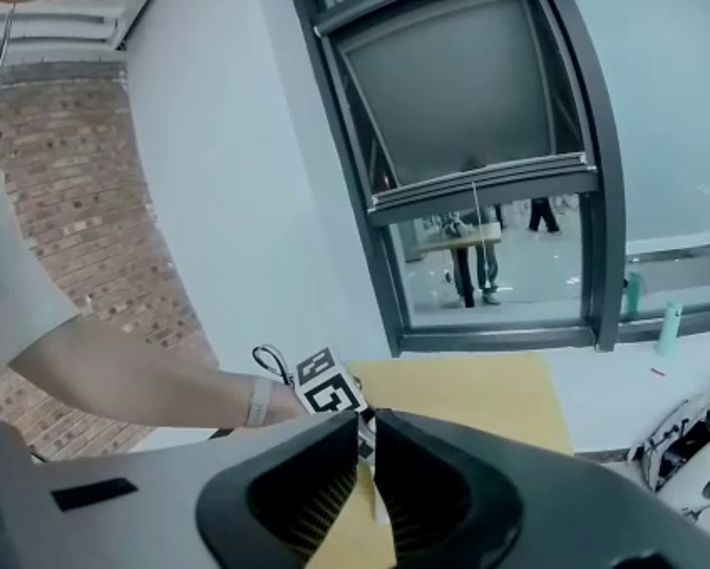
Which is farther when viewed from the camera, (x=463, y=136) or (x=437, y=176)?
(x=437, y=176)

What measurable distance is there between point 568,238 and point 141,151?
2.55 metres

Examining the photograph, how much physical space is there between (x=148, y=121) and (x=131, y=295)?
98.8 centimetres

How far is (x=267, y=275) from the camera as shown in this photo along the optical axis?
100.6 cm

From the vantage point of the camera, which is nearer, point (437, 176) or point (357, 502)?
point (357, 502)

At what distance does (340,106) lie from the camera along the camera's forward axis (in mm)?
869

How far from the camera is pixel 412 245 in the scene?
5.798ft

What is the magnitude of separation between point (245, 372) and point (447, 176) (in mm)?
1491

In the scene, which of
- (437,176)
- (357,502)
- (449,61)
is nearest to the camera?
(357,502)

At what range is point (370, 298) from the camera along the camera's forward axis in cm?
104.6

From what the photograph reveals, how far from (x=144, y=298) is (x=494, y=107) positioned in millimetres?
1988

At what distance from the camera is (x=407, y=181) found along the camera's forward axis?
1182 mm

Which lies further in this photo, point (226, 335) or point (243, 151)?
point (226, 335)

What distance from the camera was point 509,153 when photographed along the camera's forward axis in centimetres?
92.6

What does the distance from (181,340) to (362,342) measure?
1.19 metres

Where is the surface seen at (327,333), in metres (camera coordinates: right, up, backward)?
(-0.108, -0.192, -0.972)

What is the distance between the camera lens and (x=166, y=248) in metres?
1.35

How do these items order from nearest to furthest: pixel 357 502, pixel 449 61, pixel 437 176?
pixel 357 502 → pixel 449 61 → pixel 437 176

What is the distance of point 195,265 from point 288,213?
79.3cm

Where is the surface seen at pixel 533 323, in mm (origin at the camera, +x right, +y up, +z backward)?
(809, -180, -999)

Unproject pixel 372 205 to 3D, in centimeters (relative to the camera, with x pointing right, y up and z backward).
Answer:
(6.9, 31.4, -97.1)

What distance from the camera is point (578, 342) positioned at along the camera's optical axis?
81.1cm

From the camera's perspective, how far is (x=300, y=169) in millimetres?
751
